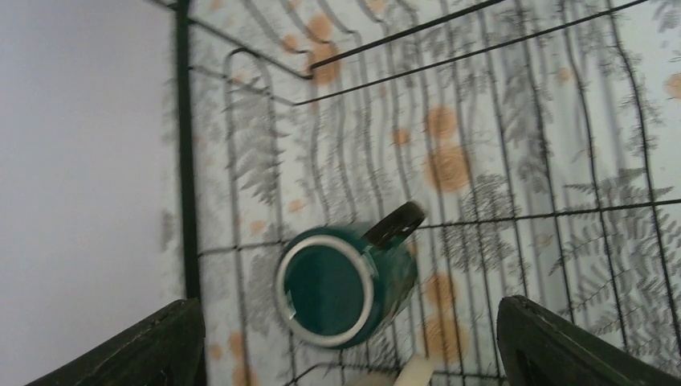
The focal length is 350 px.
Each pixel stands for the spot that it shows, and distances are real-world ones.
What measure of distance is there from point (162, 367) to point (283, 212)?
0.306 meters

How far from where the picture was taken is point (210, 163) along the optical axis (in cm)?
44.0

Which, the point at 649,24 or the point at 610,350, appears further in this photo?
the point at 649,24

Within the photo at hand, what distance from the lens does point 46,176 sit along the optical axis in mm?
365

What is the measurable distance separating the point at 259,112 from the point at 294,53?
7.7 cm

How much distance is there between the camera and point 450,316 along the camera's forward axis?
0.294 metres

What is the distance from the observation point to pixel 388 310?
0.225 metres

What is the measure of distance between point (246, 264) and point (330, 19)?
0.287m

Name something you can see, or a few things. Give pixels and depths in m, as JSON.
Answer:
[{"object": "dark teal handled mug", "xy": [337, 285], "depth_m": 0.225}]

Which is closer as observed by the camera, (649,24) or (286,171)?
(649,24)

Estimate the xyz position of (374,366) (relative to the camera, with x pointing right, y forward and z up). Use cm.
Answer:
(3.0, 32.3, -16.3)

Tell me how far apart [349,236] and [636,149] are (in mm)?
212

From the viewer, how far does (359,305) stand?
0.712 ft

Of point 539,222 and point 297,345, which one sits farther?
point 297,345

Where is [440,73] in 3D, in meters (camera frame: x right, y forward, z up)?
(0.088, 0.309, 0.106)

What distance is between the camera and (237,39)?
43.0 cm

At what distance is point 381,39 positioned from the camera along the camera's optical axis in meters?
0.339

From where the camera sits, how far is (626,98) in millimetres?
246
